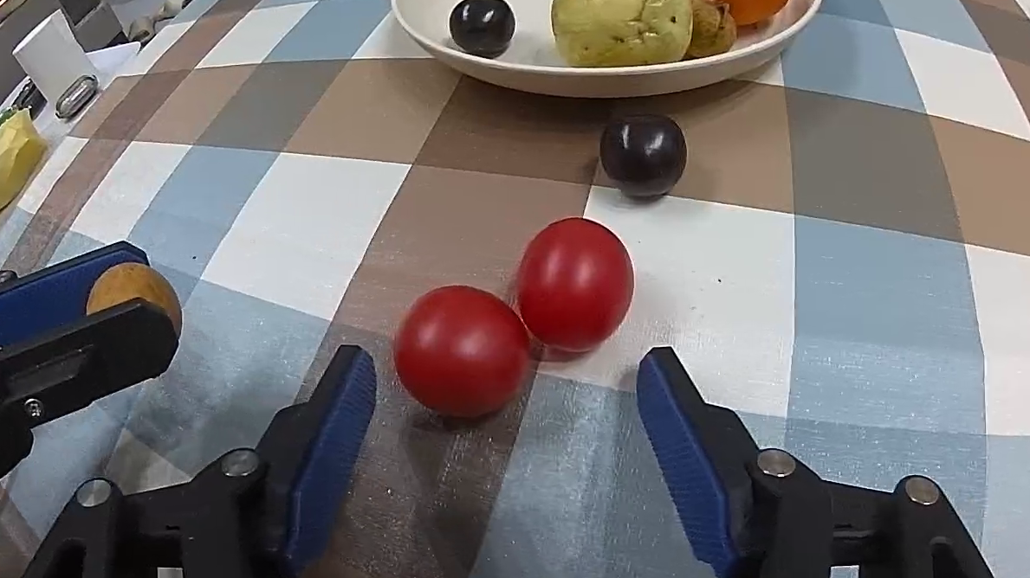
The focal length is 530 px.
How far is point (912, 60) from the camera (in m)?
0.179
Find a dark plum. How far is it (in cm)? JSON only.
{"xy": [642, 155], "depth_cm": 14.8}
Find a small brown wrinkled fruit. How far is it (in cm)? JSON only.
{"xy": [711, 27], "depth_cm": 17.2}
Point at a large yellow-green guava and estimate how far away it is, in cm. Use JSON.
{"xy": [620, 21], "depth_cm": 15.3}
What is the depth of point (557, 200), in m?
0.167
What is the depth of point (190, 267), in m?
0.180
